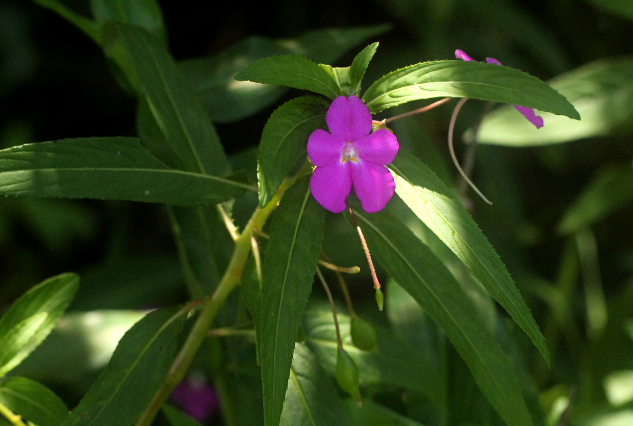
Operator: Find which of the serrated green leaf at x=465, y=87 and point x=35, y=303 lies farther from the camera.
Robot: point x=35, y=303
Operator: Now find how far the serrated green leaf at x=465, y=87 is from the green seed pod at x=347, y=375.
Robot: 101 millimeters
Operator: If I drew a straight line from the purple flower at x=352, y=158 to point x=371, y=150, how long would it be?
Robot: 7 millimeters
Operator: How far is the green seed pod at x=347, y=375 from where the picture was taken?
Robot: 276 millimeters
